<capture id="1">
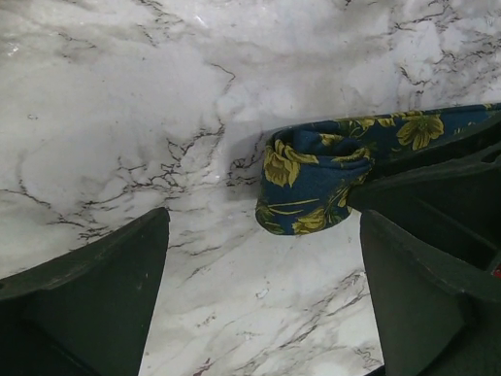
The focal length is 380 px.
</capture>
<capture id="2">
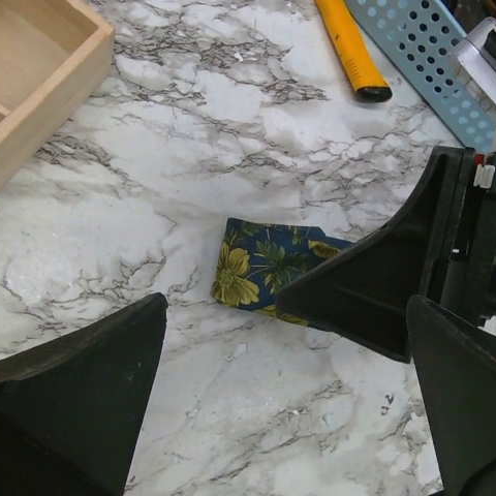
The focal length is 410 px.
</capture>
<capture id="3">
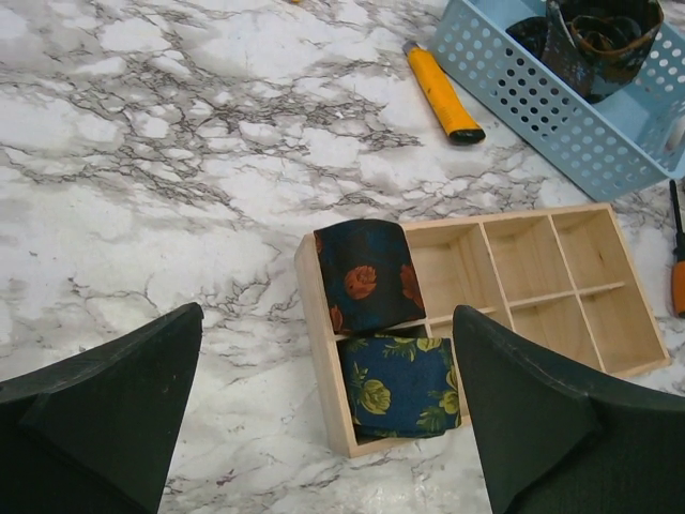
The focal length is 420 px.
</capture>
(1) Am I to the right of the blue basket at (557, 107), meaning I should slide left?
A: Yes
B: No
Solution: B: No
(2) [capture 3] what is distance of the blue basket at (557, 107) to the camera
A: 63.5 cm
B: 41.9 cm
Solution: B: 41.9 cm
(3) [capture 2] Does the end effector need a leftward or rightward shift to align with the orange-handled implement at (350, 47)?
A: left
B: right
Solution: B: right
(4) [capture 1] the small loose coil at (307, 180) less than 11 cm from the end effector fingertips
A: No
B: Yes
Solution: B: Yes
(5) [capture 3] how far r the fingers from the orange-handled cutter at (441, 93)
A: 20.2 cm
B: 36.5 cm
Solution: B: 36.5 cm
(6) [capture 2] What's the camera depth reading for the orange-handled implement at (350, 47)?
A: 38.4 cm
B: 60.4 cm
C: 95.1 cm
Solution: A: 38.4 cm
